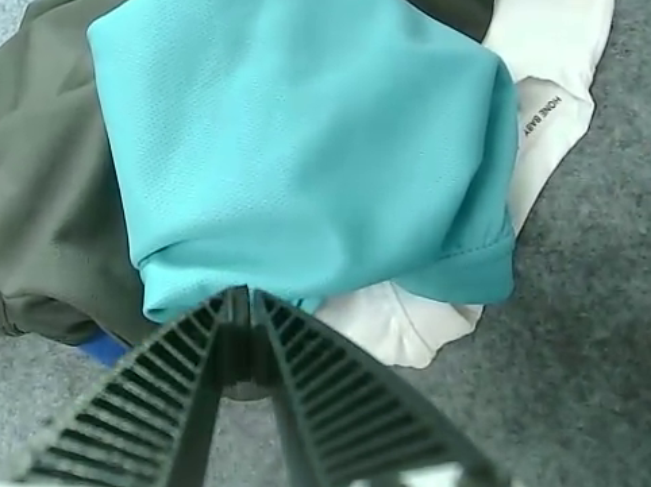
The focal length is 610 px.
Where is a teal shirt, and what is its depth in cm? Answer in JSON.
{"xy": [314, 138], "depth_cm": 20.6}
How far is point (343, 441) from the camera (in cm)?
8.8
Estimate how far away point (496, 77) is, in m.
0.231
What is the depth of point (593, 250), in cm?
27.6
